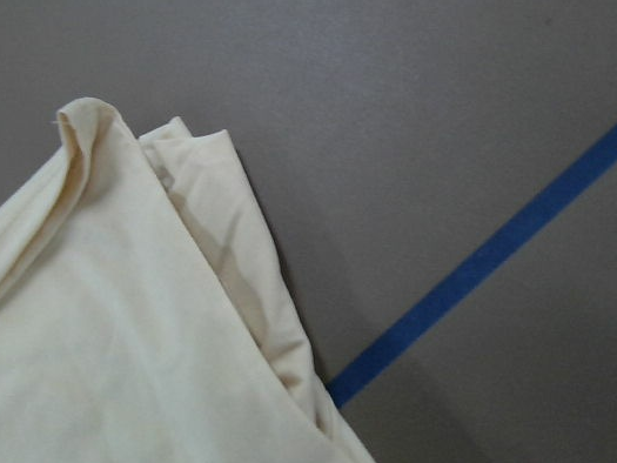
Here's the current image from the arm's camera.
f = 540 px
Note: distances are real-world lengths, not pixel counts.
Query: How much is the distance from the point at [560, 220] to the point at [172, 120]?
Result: ~0.170 meters
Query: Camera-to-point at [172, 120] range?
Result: ~0.251 meters
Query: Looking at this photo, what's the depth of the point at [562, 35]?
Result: ~0.214 meters
